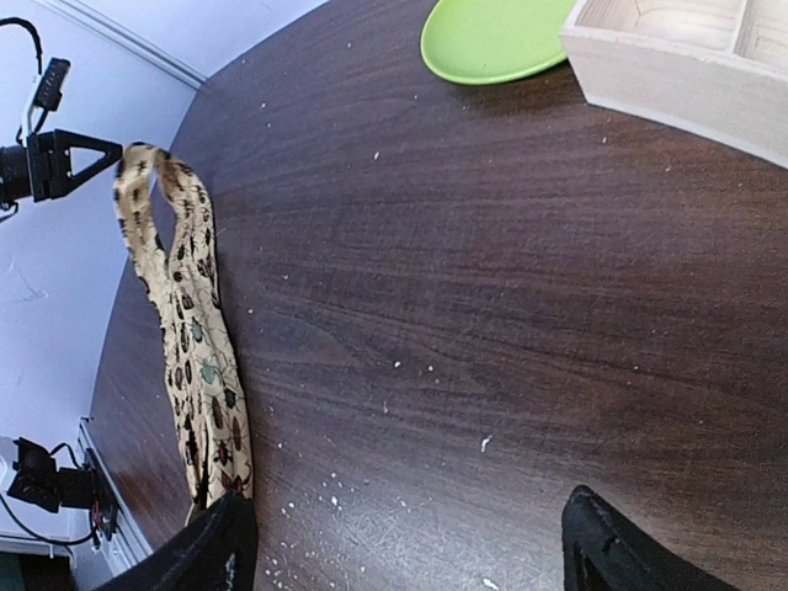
does the gripper need to shift right to line up with the wooden tray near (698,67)
1: No
2: Yes
Answer: 2
What's the left-right and up-down distance between where the gripper is pointing and the green plate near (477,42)?
1: right: 5.2 centimeters; down: 14.7 centimeters
2: left: 5.2 centimeters; up: 14.7 centimeters
3: right: 5.2 centimeters; up: 14.7 centimeters
4: left: 5.2 centimeters; down: 14.7 centimeters
Answer: 3
What's the remaining forward stroke to the wooden tray?
1: 4.6 centimeters
2: 8.2 centimeters
3: 2.6 centimeters
Answer: 2
Project the fingertip-to-green plate vector onto the approach axis: how long is it?
1: 11.2 centimeters
2: 24.2 centimeters
Answer: 2
